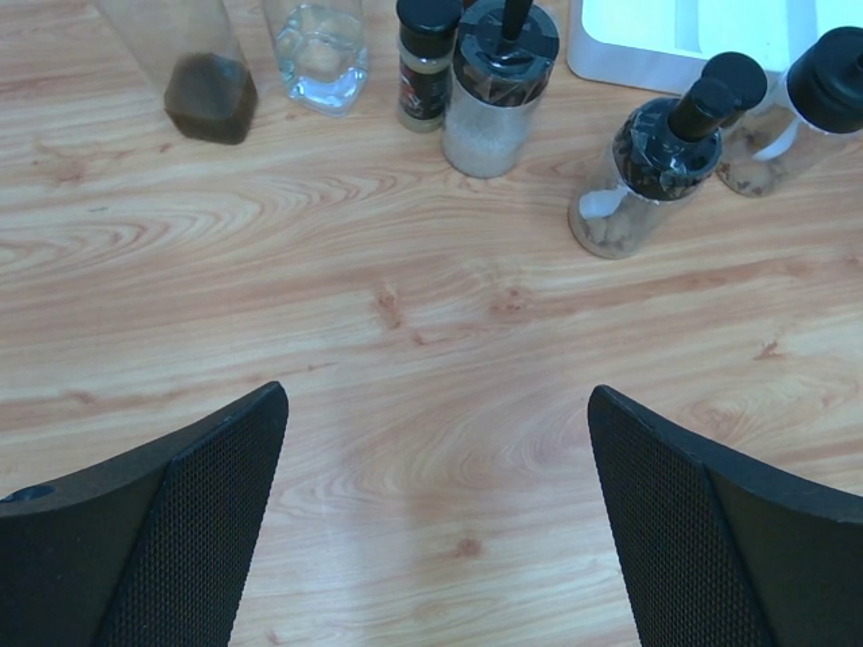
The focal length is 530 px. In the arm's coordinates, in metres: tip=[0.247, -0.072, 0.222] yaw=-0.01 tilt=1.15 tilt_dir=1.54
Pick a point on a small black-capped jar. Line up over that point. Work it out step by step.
Small black-capped jar: pixel (429, 20)
Where the gripper would land: (420, 448)
Gap right in the picture ≈ -0.001 m
Gap up in the picture ≈ 0.242 m
Picture right, in the arm's axes = (cos(yaw), sin(yaw)) = (cos(-0.01), sin(-0.01)) = (1.000, -0.010)
Picture up, in the arm's axes = (-sin(yaw), cos(yaw)) = (0.010, 1.000)
Move = gap right × picture right + gap up × picture up = -0.001 × (1.000, -0.010) + 0.242 × (0.010, 1.000) = (0.001, 0.242) m
New position = tip + move = (0.247, -0.072) + (0.001, 0.242) = (0.248, 0.170) m
Length of the move = √(0.001² + 0.242²) = 0.242 m
Lined up before the move (within 0.02 m)? 0.242 ≥ 0.02, so no
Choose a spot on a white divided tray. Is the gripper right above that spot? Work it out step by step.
White divided tray: pixel (639, 57)
Where the gripper would land: (420, 448)
Gap right in the picture ≈ 0.163 m
Gap up in the picture ≈ 0.293 m
Picture right, in the arm's axes = (cos(yaw), sin(yaw)) = (cos(-0.01), sin(-0.01)) = (1.000, -0.010)
Picture up, in the arm's axes = (-sin(yaw), cos(yaw)) = (0.010, 1.000)
Move = gap right × picture right + gap up × picture up = 0.163 × (1.000, -0.010) + 0.293 × (0.010, 1.000) = (0.166, 0.291) m
New position = tip + move = (0.247, -0.072) + (0.166, 0.291) = (0.413, 0.219) m
Length of the move = √(0.166² + 0.291²) = 0.335 m
Lined up (within 0.02 m)? 0.335 ≥ 0.02, so no
